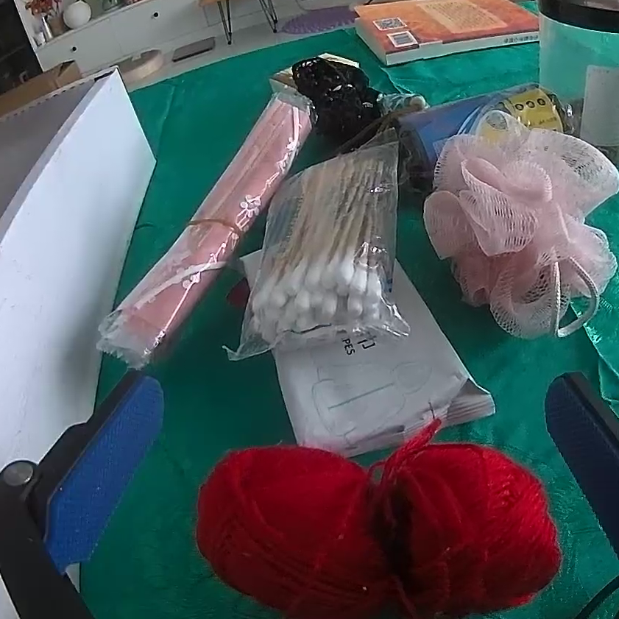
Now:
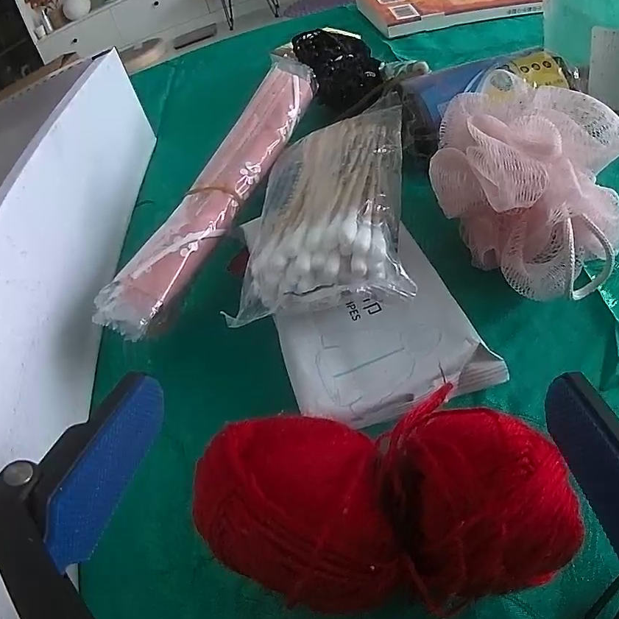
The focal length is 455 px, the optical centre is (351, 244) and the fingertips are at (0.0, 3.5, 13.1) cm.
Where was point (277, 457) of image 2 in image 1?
[276, 486]
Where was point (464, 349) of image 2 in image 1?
[452, 384]
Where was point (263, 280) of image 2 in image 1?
[263, 316]
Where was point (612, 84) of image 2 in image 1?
[604, 120]
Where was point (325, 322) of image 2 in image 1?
[321, 356]
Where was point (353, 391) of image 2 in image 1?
[347, 422]
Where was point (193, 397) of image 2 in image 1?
[194, 424]
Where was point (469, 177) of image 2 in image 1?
[462, 220]
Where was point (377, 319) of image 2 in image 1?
[370, 354]
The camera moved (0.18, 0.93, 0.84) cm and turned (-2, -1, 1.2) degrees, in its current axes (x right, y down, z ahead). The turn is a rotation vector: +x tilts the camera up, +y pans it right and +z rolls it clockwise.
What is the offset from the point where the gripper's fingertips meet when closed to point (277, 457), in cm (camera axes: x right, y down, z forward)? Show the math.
Match in image 1: (276, 486)
Lens distortion: too large to triangulate
Depth ≈ 11.0 cm
Right of the camera ≈ -2.0 cm
Down from the camera ≈ 5.6 cm
Offset = (right, down, depth) − fingertips = (-2.0, 5.6, 11.0) − (0.0, 3.5, 13.1) = (-2.0, 2.1, -2.1) cm
Is that point where the fingertips would close? maybe
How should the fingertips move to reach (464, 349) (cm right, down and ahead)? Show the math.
Match in image 1: (452, 384)
Lens distortion: too large to triangulate
Depth ≈ 16.7 cm
Right of the camera ≈ 4.3 cm
Down from the camera ≈ 4.0 cm
Offset = (right, down, depth) − fingertips = (4.3, 4.0, 16.7) − (0.0, 3.5, 13.1) = (4.3, 0.5, 3.6) cm
Is that point where the fingertips would close? no
